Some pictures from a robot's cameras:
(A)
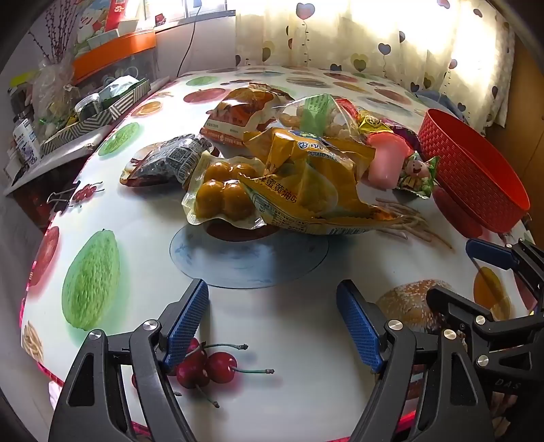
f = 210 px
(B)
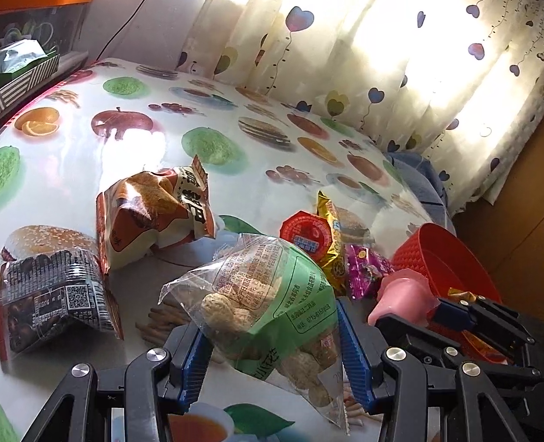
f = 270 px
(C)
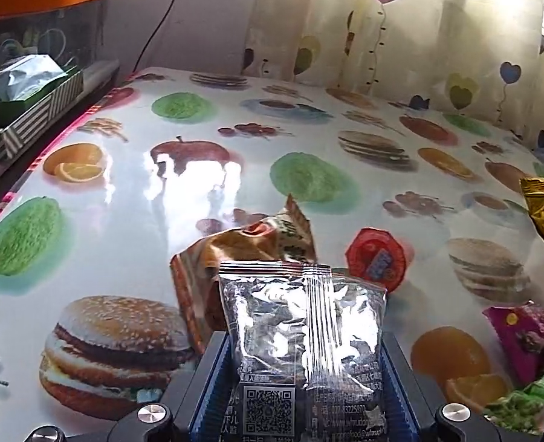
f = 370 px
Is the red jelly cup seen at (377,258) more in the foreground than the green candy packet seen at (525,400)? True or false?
False.
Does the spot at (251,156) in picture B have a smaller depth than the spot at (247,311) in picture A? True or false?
False.
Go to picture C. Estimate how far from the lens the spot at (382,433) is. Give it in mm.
91 millimetres.
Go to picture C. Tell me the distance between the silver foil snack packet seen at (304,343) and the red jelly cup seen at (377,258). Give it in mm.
156 millimetres.
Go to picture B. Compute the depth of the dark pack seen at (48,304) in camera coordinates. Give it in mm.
103 millimetres.
